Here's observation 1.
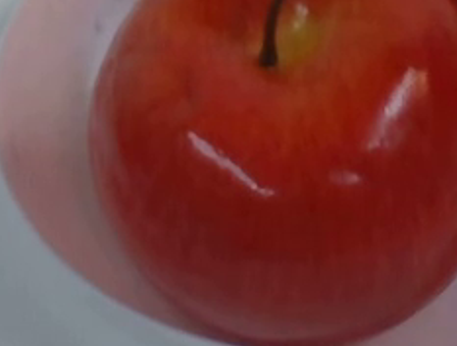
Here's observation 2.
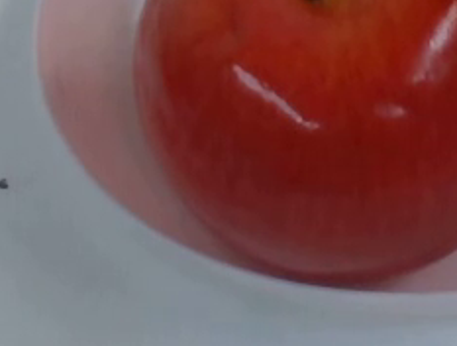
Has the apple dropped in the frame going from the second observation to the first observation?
yes
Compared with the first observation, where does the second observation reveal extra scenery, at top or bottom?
bottom
